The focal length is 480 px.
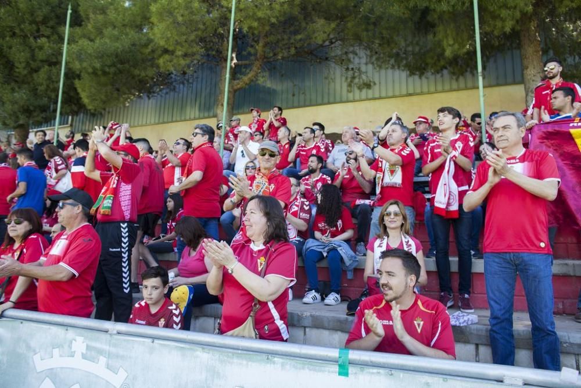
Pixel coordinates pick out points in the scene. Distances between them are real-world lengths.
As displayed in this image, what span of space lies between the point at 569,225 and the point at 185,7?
10352 mm

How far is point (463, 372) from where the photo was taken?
196cm

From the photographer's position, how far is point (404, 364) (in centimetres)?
206

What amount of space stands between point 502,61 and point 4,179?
11588 mm

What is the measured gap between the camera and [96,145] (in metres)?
4.89

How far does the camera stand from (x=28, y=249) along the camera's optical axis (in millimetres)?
4582

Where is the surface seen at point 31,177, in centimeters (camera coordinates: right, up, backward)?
(-389, 25, -714)

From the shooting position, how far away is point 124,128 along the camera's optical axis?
224 inches

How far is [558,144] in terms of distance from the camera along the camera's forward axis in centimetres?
461

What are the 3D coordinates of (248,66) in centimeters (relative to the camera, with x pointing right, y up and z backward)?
(-134, 406, -1521)

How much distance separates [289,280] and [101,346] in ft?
3.85

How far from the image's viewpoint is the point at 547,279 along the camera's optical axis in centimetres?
331

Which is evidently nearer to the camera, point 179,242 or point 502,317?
point 502,317

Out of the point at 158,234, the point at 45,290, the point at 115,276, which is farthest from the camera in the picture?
the point at 158,234

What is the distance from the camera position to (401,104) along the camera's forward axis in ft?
44.8

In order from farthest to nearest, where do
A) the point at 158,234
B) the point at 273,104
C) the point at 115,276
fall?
the point at 273,104 → the point at 158,234 → the point at 115,276

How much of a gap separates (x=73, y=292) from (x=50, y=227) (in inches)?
168

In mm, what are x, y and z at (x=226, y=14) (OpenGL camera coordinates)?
(-1636, 4601, -12250)

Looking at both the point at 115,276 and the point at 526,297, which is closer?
the point at 526,297

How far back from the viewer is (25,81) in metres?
16.0

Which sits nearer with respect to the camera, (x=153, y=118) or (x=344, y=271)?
(x=344, y=271)

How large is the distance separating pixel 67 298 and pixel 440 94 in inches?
454

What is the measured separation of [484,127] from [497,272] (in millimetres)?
2980
